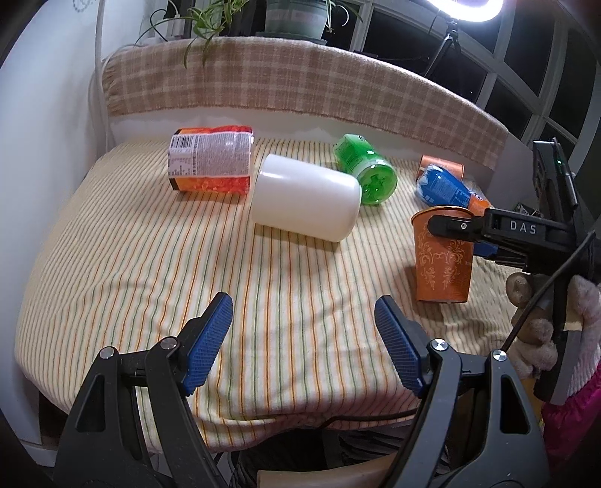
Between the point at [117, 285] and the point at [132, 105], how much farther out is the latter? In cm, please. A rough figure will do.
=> 13
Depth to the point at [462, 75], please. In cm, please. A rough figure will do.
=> 33
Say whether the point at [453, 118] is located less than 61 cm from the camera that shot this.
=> Yes.
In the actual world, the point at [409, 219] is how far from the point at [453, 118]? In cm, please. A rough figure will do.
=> 28
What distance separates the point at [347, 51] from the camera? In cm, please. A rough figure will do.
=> 28
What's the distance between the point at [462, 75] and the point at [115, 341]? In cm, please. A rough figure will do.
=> 72
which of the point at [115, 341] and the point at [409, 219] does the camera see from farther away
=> point at [409, 219]
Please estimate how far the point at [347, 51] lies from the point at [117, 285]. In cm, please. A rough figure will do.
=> 44
